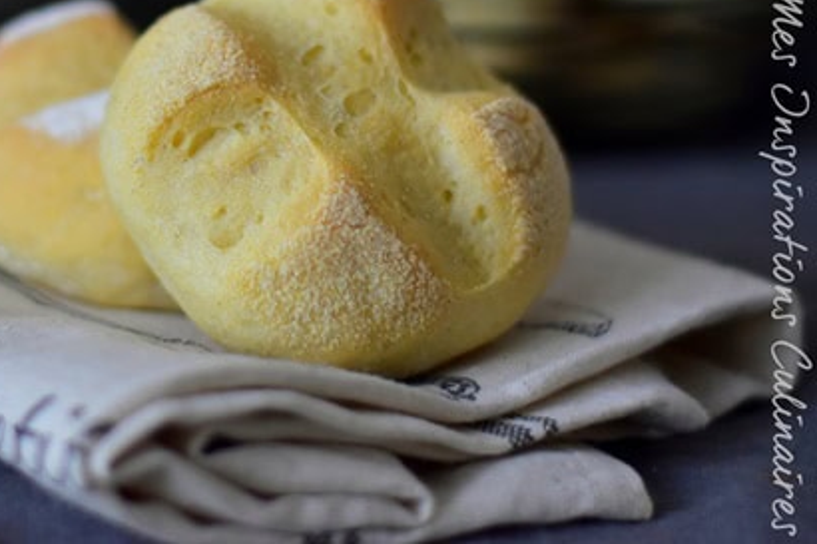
The span of the golden bread roll @ (333,168) from edge to edge is 3.8 inches.
